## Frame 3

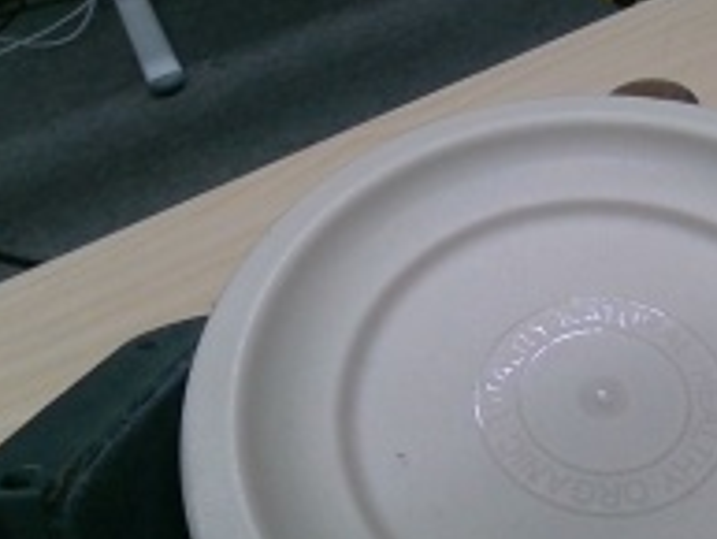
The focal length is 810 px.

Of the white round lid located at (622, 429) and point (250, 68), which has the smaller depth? the white round lid located at (622, 429)
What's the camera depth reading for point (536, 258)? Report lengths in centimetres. ~8.5 cm
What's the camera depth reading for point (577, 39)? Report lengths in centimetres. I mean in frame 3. ~46.5 cm
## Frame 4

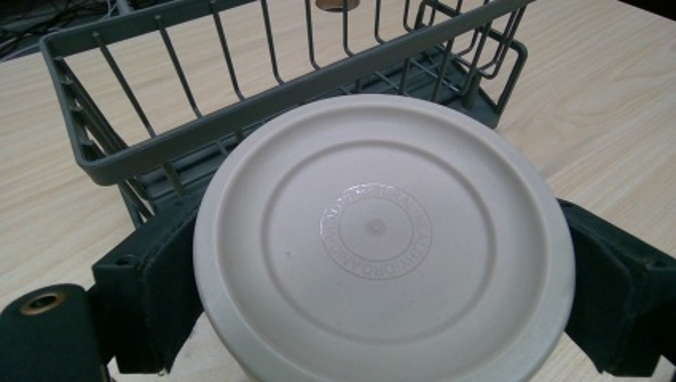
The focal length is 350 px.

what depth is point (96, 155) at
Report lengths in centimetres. ~11.1 cm
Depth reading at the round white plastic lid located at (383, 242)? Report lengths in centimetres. ~7.9 cm
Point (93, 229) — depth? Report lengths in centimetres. ~20.7 cm
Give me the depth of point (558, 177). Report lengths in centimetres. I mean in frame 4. ~22.6 cm
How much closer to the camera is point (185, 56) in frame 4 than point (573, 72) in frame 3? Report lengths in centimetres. 12.0 cm
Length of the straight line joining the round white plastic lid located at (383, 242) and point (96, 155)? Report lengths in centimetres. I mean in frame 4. ~9.7 cm
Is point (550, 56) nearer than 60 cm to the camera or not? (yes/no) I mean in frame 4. yes
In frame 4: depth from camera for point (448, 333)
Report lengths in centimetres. ~6.7 cm
